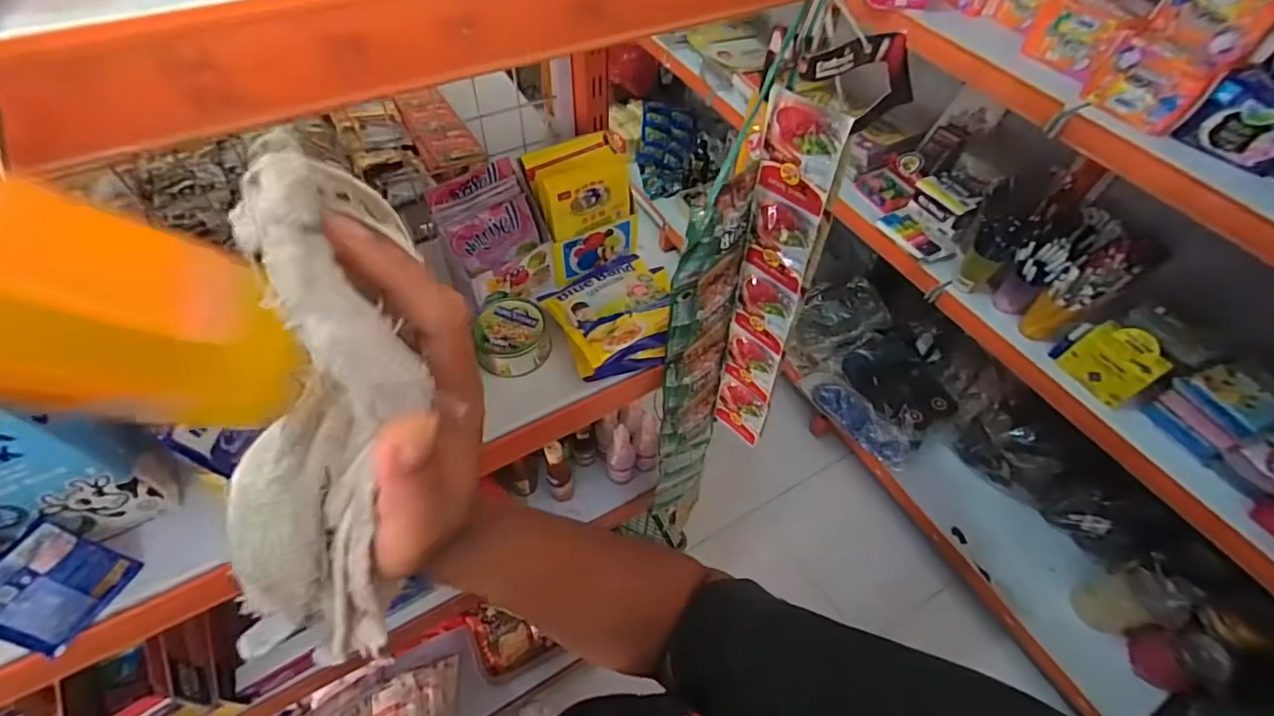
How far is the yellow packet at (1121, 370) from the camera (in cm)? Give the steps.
Edge pixels: (1086, 390), (1149, 332)
Real size ≈ 15.0 cm
Size in the image = √((1149 − 1086)² + (390 − 332)²) = 86 px
Focal length ≈ 540 px
Depth = focal length × real size / size in the image = 540 × 15.0 / 86 = 94.2 cm
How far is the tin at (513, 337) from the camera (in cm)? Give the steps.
Edge pixels: (513, 296), (513, 377)
Real size ≈ 8.7 cm
Size in the image = 377 − 296 = 81 px
Depth = focal length × real size / size in the image = 540 × 8.7 / 81 = 58.0 cm
